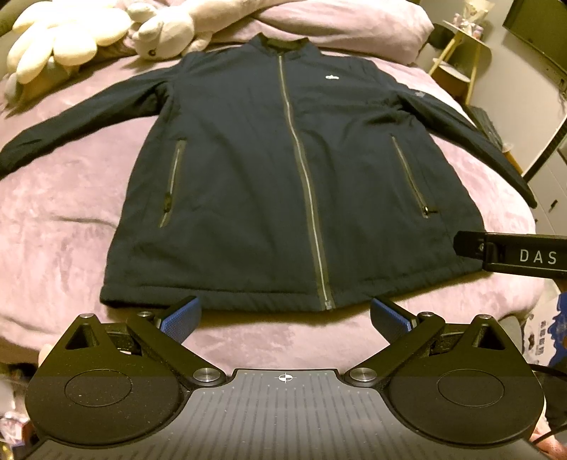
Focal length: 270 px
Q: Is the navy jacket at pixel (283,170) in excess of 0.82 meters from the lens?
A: Nope.
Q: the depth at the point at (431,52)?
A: 168.7 centimeters.
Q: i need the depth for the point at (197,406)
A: 5.0 centimeters.
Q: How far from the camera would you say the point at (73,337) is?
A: 6.5 centimeters.
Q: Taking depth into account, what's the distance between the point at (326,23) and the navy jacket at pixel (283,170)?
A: 63.9 centimeters.
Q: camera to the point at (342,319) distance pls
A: 28.0 centimeters.
